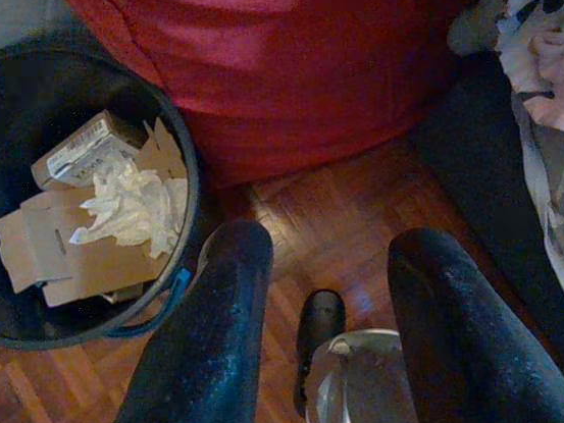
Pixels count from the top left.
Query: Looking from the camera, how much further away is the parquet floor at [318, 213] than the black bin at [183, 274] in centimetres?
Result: 26.7 centimeters.
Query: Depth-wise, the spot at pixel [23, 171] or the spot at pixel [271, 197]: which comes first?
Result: The spot at pixel [23, 171].
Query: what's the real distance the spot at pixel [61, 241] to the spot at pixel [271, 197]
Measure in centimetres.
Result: 29.7 centimeters.
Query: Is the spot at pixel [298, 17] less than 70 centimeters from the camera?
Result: Yes.
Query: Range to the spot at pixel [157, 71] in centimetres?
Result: 36.1 centimeters.
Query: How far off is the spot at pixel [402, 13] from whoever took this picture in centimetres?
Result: 40.2 centimeters.
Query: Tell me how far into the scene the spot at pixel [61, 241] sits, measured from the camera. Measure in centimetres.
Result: 51.5 centimeters.
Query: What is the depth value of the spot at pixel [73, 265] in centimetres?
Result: 50.3 centimeters.
